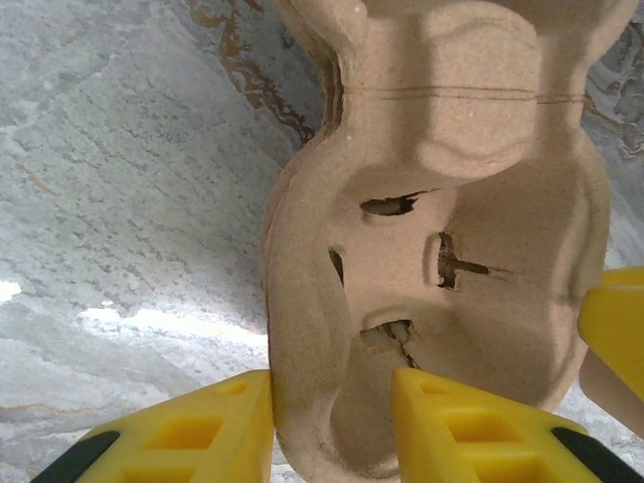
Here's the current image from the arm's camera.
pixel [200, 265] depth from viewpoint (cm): 13.1
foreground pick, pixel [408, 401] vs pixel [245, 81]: pixel [408, 401]
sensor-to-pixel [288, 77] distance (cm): 12.7
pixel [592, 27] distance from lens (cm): 10.2
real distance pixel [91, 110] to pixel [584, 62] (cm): 13.4
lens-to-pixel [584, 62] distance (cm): 10.4
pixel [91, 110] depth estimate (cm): 10.8
